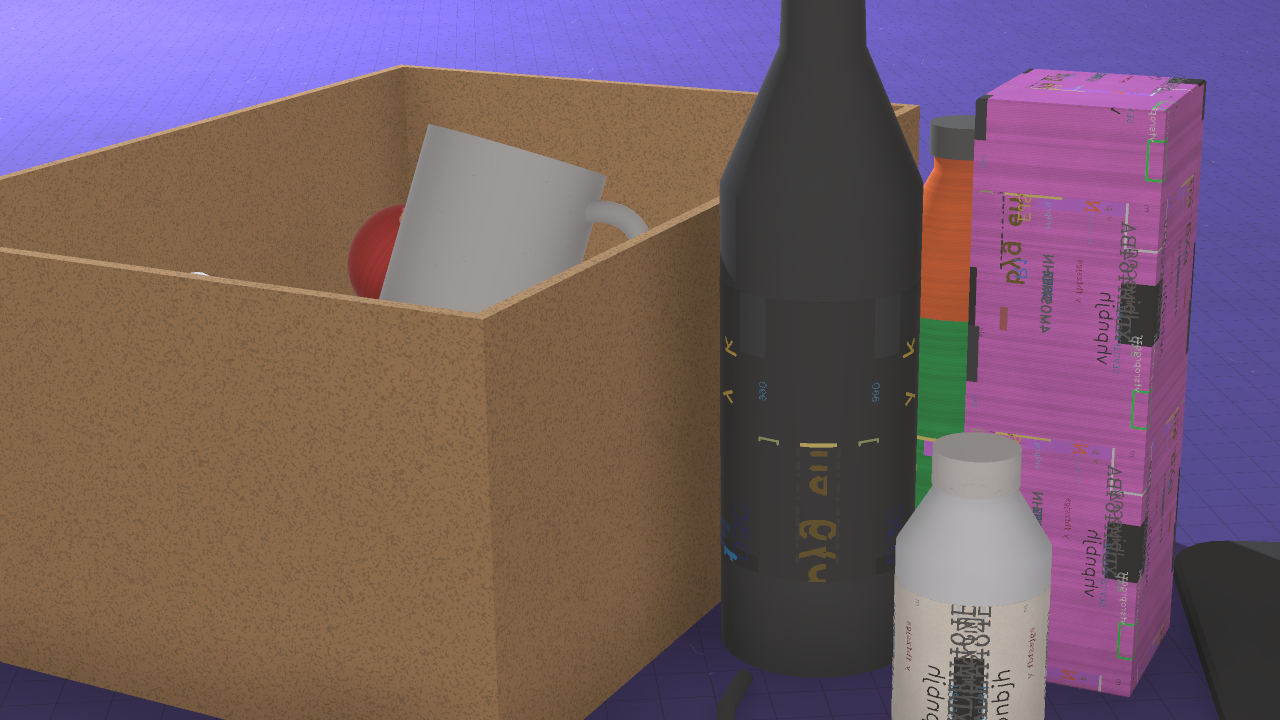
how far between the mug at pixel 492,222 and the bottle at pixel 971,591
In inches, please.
The distance is about 11.7 inches.
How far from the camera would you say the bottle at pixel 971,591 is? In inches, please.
Around 27.5 inches.
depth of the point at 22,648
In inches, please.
That's 32.3 inches.
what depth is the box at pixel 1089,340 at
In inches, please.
It's about 29.6 inches away.
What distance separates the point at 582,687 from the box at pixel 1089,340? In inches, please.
Estimated: 8.8 inches.
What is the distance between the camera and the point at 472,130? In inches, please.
It's about 44.4 inches away.
